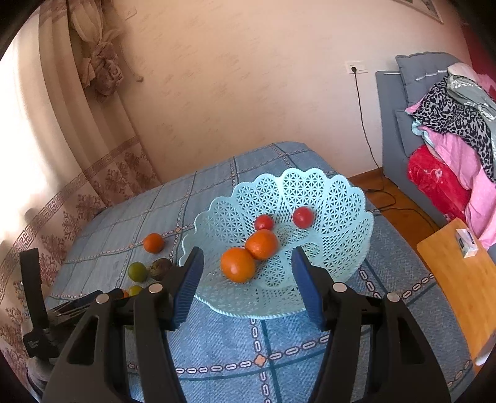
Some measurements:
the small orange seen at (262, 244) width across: 35 mm
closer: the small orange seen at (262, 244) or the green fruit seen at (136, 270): the small orange
